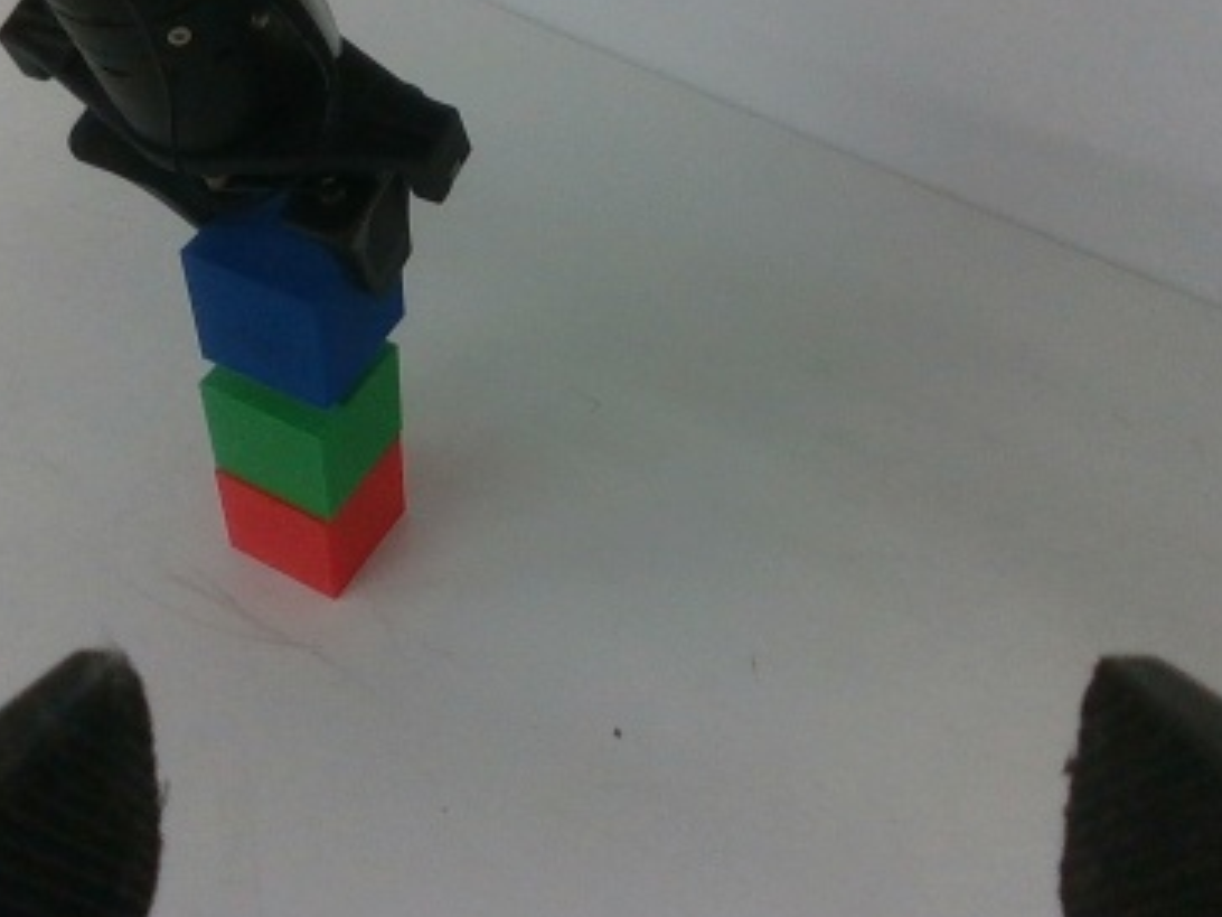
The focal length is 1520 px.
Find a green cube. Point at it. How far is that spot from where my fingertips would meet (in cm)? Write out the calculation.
Where the fingertips would meet: pixel (623, 753), depth ≈ 11.9 cm
Green cube: pixel (293, 448), depth ≈ 52.2 cm
Forward = object depth - fingertip depth = 52.2 - 11.9 = 40.3 cm
Right of the fingertips ≈ -9.1 cm
Down from the fingertips ≈ 0.3 cm
Distance = sqrt(forward^2 + right^2 + down^2) = sqrt(40.3^2 + (-9.1)^2 + 0.3^2) = 41.3 cm
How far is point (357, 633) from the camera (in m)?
0.577
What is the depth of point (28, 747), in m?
0.096
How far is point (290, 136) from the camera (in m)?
0.395
